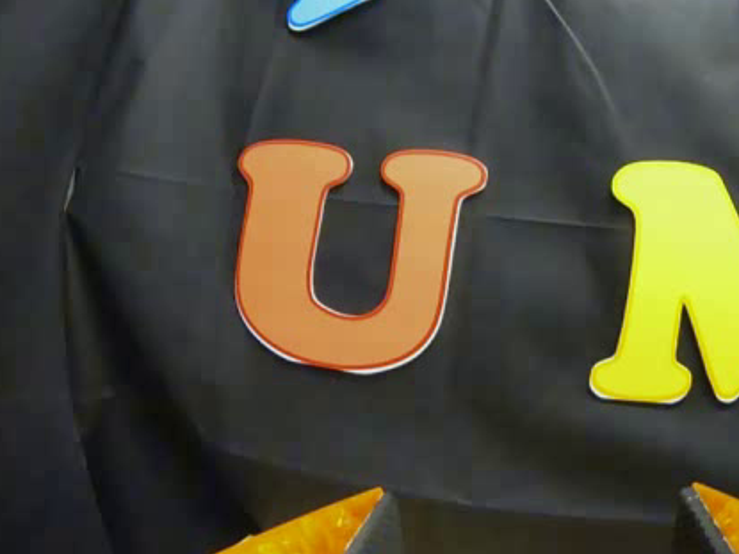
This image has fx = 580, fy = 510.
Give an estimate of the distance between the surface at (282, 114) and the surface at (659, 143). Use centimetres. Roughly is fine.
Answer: 46 centimetres
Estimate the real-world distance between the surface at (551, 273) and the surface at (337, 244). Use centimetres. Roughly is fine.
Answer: 25 centimetres
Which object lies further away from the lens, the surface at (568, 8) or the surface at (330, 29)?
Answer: The surface at (330, 29)
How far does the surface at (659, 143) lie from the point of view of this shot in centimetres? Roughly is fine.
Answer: 55 centimetres
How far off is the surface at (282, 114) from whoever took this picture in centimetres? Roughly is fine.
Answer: 69 centimetres
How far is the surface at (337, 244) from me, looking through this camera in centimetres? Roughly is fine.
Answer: 66 centimetres
